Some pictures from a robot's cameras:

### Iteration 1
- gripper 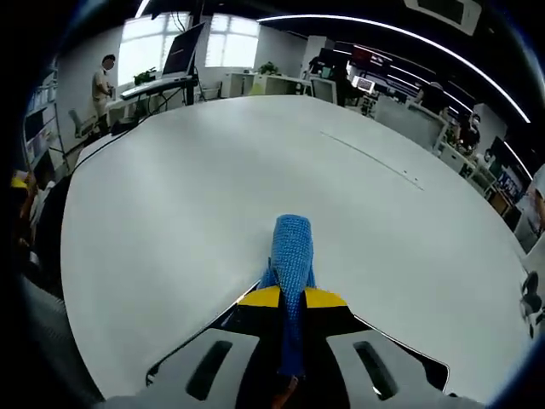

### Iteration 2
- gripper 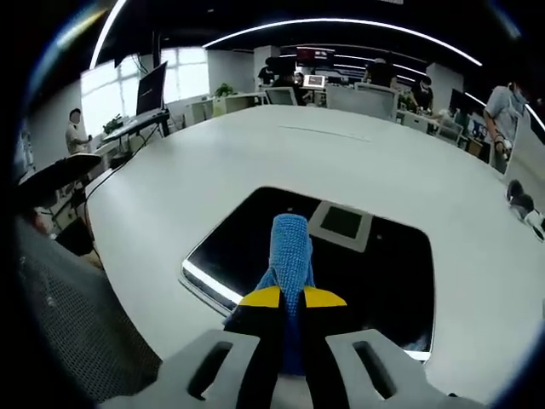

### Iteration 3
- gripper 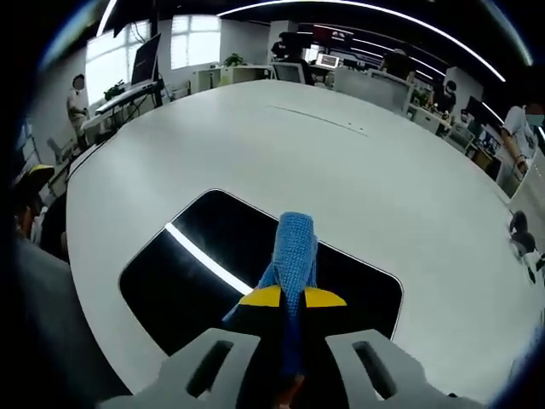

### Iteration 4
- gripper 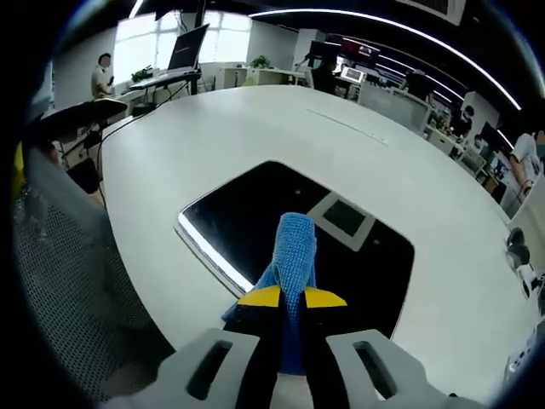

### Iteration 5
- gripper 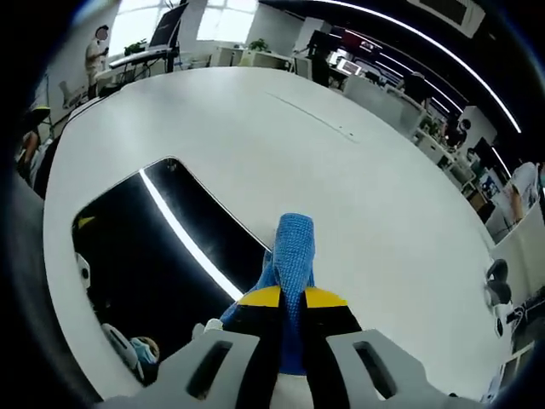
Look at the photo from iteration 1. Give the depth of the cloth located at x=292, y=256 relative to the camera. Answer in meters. 0.111 m
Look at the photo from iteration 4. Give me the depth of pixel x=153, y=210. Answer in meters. 0.165 m
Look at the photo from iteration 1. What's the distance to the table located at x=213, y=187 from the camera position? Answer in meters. 0.207 m
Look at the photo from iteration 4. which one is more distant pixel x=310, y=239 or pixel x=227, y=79 pixel x=227, y=79
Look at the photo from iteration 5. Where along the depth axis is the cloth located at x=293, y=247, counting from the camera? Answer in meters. 0.111 m
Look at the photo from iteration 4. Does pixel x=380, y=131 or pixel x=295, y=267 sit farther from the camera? pixel x=380, y=131
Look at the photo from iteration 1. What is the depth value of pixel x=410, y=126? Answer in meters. 0.814 m
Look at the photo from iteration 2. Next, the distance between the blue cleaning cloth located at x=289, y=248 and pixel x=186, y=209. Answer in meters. 0.171 m
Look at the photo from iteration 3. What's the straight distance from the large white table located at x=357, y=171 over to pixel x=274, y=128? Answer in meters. 0.191 m
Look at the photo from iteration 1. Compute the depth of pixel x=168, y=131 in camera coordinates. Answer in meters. 0.330 m
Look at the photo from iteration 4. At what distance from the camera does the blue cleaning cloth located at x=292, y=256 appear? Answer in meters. 0.108 m
